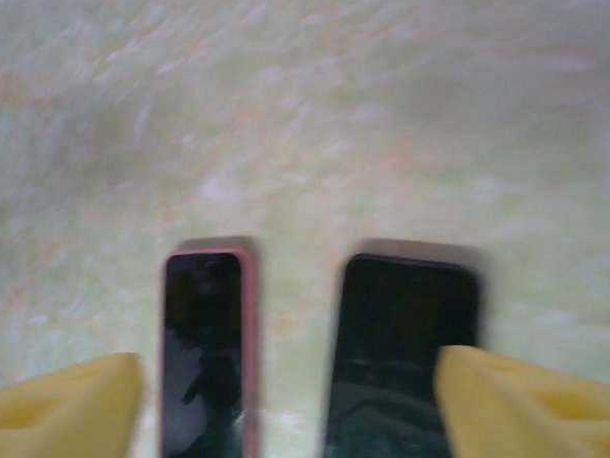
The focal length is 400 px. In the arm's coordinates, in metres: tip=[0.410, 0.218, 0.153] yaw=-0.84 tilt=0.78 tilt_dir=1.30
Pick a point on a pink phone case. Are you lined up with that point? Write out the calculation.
Pink phone case: at (191, 247)
Going straight down, the gripper lands at: (410, 325)
Offset right in the picture ~ -0.151 m
Offset up in the picture ~ 0.052 m
Picture right, in the arm's axes = (cos(yaw), sin(yaw)) = (cos(-0.84), sin(-0.84)) = (0.667, -0.745)
Picture up, in the arm's axes = (-sin(yaw), cos(yaw)) = (0.745, 0.667)
Move = offset right * picture right + offset up * picture up = -0.151 * (0.667, -0.745) + 0.052 * (0.745, 0.667) = (-0.062, 0.147) m
New position = tip + move = (0.410, 0.218) + (-0.062, 0.147) = (0.348, 0.365) m
Length of the move = sqrt((-0.062)**2 + 0.147**2) = 0.160 m
Lined up (within 0.02 m)? 0.160 >= 0.02, so no
